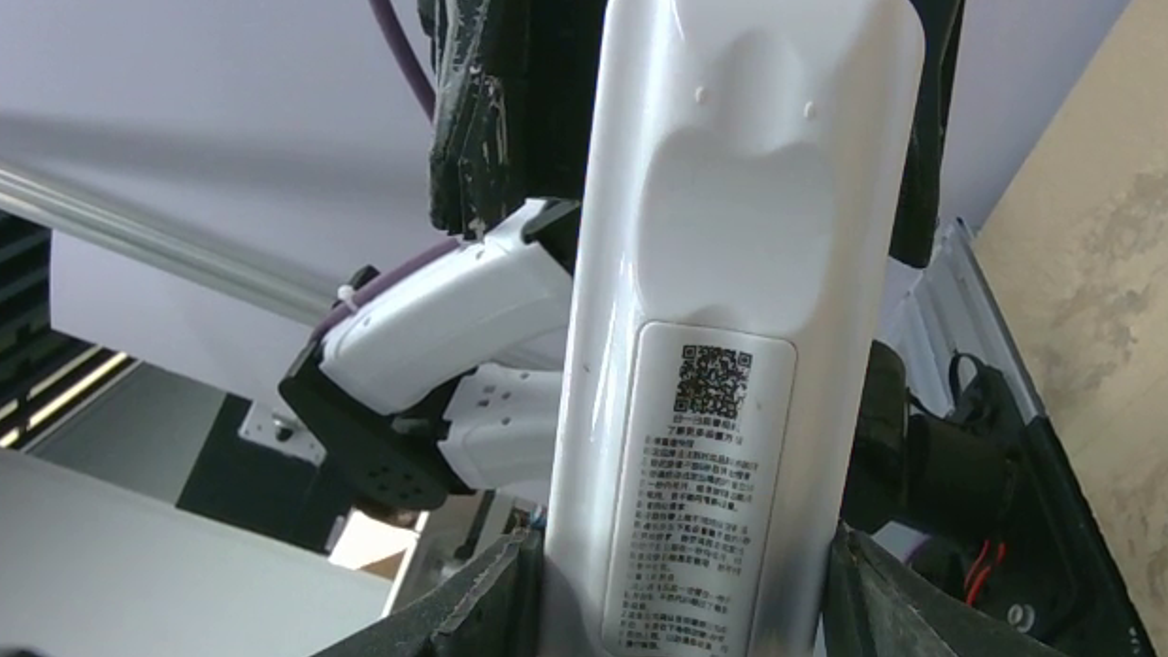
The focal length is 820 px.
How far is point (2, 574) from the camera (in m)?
2.577
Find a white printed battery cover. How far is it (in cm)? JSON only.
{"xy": [712, 386], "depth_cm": 12.2}
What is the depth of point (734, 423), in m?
0.123
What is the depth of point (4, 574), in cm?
257.7
